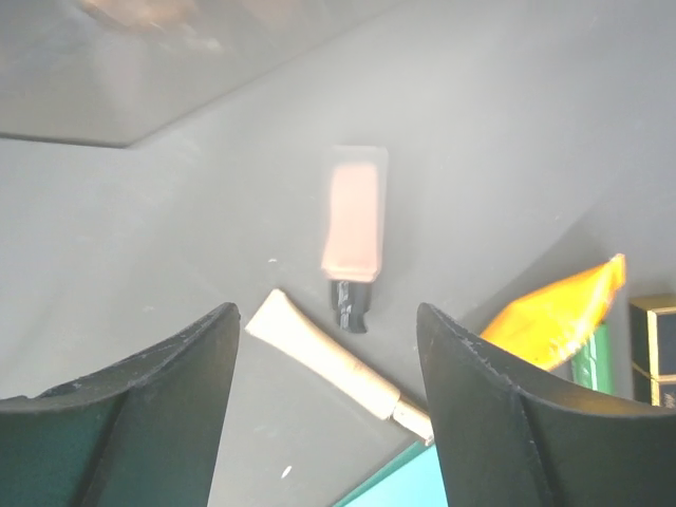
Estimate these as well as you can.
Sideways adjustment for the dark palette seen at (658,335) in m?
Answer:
Lining my fingers up with the dark palette seen at (658,335) takes a sideways move of 0.163 metres to the right.
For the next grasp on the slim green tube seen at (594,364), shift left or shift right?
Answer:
From the hand's current position, the slim green tube seen at (594,364) is to the right.
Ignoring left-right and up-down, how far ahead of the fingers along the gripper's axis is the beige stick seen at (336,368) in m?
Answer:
The beige stick seen at (336,368) lies ahead of the gripper tips, along the gripper axis, by 0.024 metres.
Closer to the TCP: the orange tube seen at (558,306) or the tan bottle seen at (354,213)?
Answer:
Considering the orange tube seen at (558,306) and the tan bottle seen at (354,213), the one nearest the gripper tips turns out to be the tan bottle.
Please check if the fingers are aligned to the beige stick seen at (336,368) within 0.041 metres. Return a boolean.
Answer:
false
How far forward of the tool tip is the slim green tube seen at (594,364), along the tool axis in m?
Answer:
Counting only the direction the gripper points, the slim green tube seen at (594,364) is ahead of the jaw tips by 0.014 metres.
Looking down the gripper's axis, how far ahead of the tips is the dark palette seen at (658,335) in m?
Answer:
For the fingertips to be even with the dark palette seen at (658,335), the arm must advance 0.020 metres.
